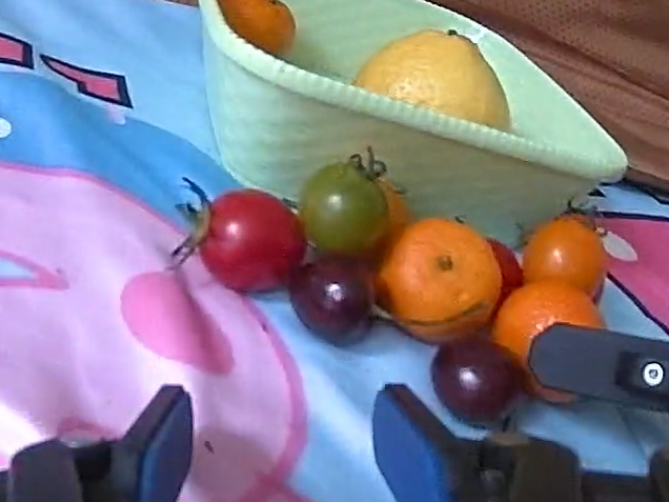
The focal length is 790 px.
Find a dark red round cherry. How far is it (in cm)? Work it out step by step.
Position in the image: (477, 379)
Endpoints: (436, 350), (511, 406)
Span in pixels = √((511 − 436)² + (406 − 350)²) = 94 px
Real span ≈ 2.7 cm
Distance from the camera = focal length × real span ÷ span in pixels = 790 × 2.7 ÷ 94 = 22.7 cm
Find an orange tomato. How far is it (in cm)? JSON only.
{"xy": [565, 251], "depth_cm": 24.5}
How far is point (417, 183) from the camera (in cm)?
26.8
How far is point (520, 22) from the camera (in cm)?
52.8
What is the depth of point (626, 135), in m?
0.525
